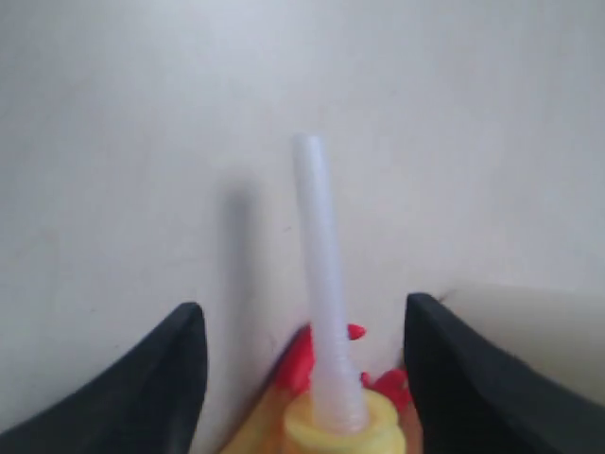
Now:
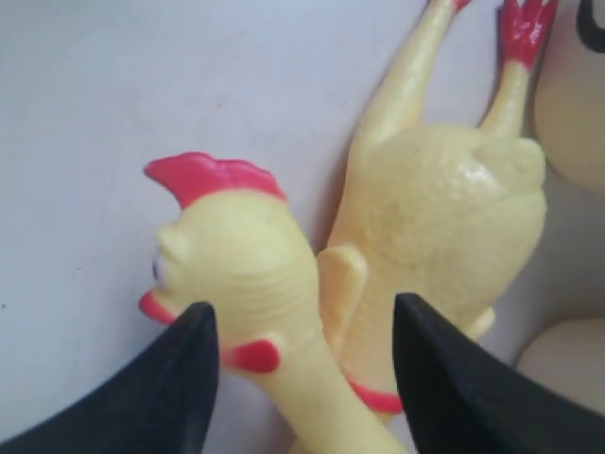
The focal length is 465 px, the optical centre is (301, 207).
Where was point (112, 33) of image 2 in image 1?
out of view
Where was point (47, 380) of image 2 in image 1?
out of view
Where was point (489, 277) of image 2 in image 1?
out of view
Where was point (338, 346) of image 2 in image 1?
out of view
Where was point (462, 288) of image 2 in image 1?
out of view
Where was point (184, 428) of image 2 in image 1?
on the gripper
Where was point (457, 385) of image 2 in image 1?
on the gripper
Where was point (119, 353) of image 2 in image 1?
out of view
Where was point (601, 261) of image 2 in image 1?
out of view
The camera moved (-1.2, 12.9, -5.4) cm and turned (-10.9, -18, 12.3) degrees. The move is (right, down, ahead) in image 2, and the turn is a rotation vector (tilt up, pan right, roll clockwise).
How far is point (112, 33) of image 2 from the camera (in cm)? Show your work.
In image 1: out of view, so can't triangulate
Depth by eye ≈ 19.6 cm
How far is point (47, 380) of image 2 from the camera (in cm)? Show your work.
In image 1: out of view, so can't triangulate
Depth by eye ≈ 19.7 cm
